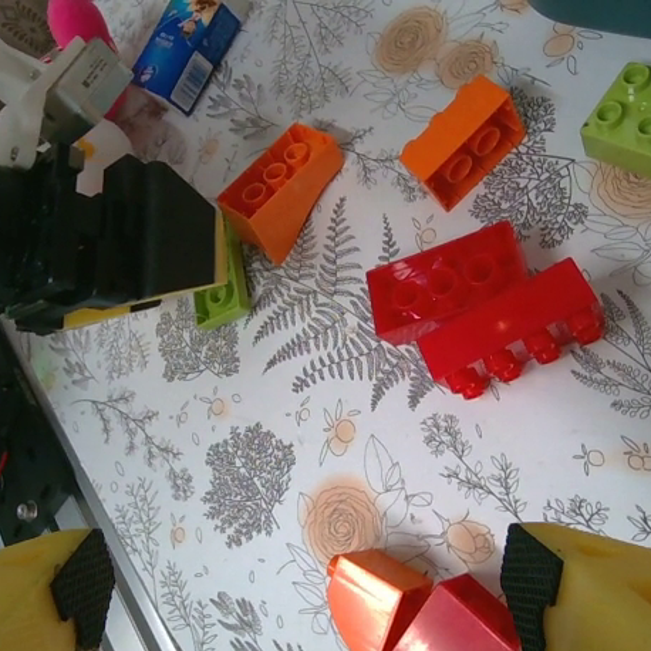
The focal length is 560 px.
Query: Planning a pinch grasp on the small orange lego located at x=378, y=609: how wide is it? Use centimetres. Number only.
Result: 3.3
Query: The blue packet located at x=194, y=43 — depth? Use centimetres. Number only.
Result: 36.2
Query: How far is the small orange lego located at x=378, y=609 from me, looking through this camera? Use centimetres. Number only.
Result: 20.1
